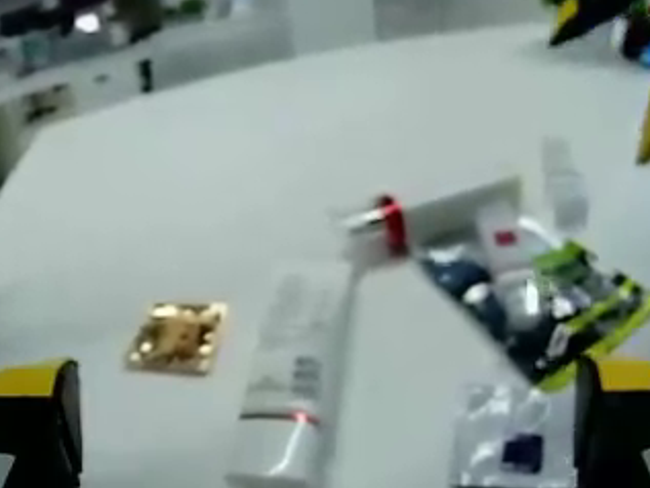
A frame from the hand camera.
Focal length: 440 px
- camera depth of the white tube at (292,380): 21.4 centimetres
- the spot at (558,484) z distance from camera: 16.4 centimetres
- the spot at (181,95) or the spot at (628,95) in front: the spot at (628,95)
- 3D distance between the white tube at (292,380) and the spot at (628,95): 73.7 centimetres
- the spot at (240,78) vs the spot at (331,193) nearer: the spot at (331,193)
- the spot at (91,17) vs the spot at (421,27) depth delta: 77.2 centimetres
